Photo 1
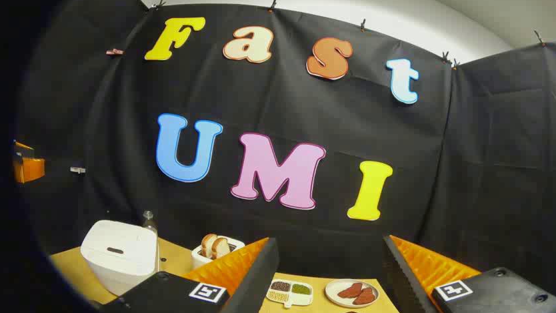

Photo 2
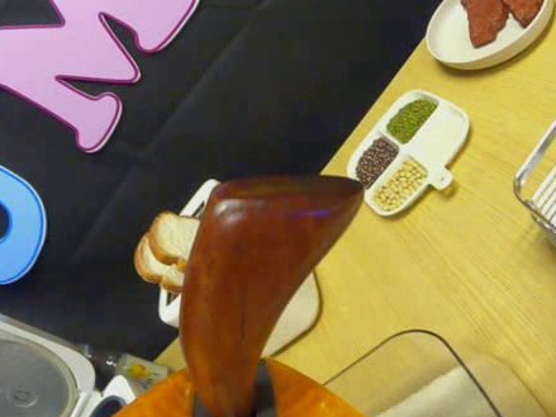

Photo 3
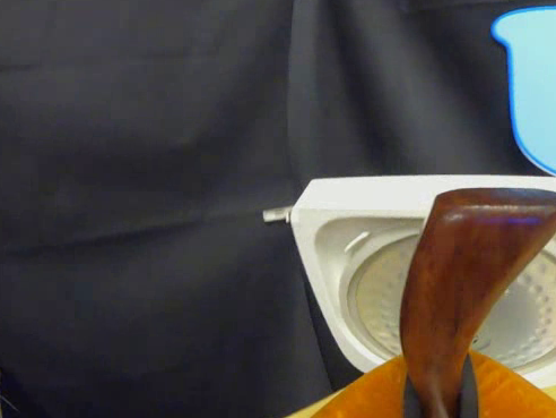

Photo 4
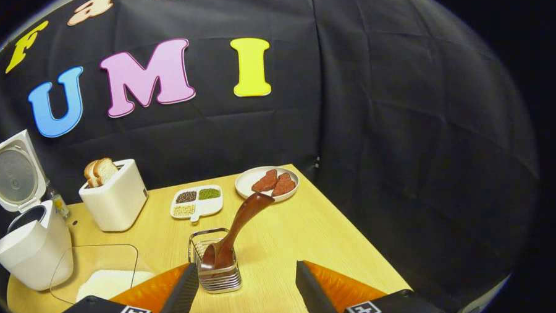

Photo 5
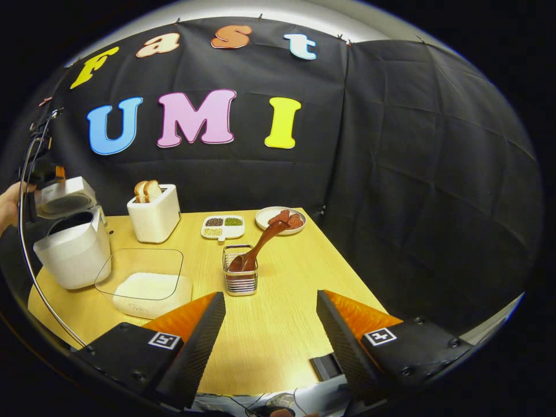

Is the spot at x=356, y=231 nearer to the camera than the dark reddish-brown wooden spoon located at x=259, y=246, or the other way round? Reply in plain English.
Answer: The dark reddish-brown wooden spoon located at x=259, y=246.
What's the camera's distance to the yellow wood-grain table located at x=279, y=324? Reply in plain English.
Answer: About 321 millimeters from the camera.
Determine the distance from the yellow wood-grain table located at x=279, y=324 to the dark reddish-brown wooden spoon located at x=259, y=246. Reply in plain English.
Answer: approx 205 millimeters
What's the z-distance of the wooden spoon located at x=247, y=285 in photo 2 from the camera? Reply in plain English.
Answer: Somewhere near 83 millimeters.
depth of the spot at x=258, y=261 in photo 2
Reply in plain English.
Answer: Around 81 millimeters.
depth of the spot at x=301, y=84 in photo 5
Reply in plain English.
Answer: Estimated at 737 millimeters.
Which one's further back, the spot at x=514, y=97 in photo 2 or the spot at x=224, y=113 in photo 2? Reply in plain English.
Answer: The spot at x=224, y=113 in photo 2 lies farther out.
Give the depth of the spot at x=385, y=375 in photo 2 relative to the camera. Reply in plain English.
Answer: About 348 millimeters from the camera.
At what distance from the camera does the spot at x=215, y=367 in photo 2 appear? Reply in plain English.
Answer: About 92 millimeters.
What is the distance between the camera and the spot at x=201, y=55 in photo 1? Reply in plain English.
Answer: The spot at x=201, y=55 in photo 1 sits about 903 millimeters away.
